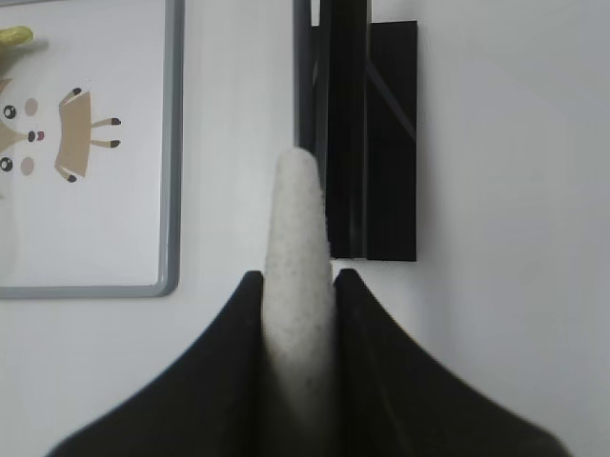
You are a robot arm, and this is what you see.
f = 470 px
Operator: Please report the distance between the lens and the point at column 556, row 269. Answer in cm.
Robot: ~28.1cm
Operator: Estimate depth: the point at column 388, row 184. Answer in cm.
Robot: ~29.6cm
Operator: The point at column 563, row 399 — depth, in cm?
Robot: ~27.3cm
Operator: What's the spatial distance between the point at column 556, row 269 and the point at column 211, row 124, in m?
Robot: ~0.239m
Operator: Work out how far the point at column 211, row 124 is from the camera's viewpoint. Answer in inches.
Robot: ~12.7in
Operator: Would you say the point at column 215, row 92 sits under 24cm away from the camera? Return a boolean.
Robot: false
